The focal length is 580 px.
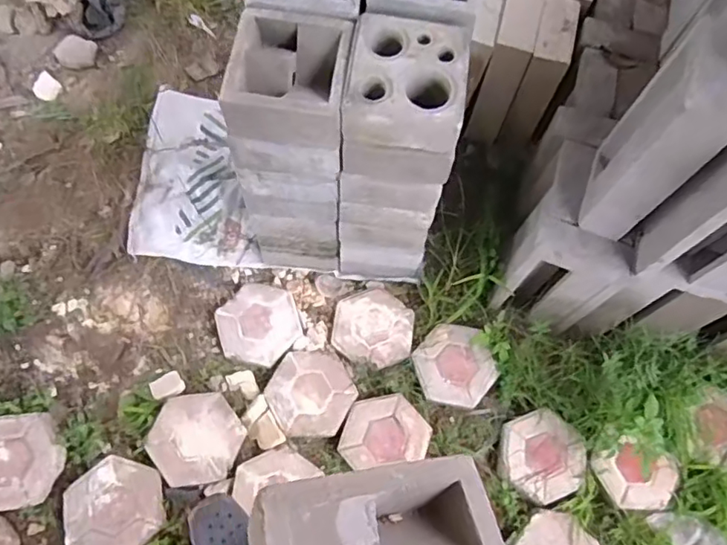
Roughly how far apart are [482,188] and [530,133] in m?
0.244

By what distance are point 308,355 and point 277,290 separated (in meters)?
0.185

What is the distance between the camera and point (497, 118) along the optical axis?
1.538 m

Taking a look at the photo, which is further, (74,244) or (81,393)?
(74,244)

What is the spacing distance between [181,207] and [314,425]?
68.5cm

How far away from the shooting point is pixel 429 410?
1.420m

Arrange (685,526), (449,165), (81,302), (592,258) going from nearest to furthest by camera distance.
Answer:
(449,165), (592,258), (685,526), (81,302)

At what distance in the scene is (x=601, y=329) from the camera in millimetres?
1344

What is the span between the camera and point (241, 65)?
96.7 cm

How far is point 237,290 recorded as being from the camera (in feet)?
4.971

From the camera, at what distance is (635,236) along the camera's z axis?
3.829ft

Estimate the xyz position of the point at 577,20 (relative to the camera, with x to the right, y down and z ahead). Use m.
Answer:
(0.510, -0.601, 1.367)

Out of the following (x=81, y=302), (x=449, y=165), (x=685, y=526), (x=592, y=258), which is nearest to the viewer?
(x=449, y=165)

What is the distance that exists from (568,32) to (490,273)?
0.604 metres

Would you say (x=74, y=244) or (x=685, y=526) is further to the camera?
(x=74, y=244)

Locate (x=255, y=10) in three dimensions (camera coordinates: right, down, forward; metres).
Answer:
(-0.185, -0.449, 1.000)

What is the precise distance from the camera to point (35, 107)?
1.715 meters

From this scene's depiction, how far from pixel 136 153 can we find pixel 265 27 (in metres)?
0.780

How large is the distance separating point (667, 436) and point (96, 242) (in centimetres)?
149.9

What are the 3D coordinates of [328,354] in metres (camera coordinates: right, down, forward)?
(-0.087, 0.202, 1.440)

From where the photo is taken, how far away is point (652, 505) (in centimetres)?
134.8

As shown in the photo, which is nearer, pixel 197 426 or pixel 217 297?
pixel 197 426

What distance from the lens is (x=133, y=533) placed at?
125.4 cm
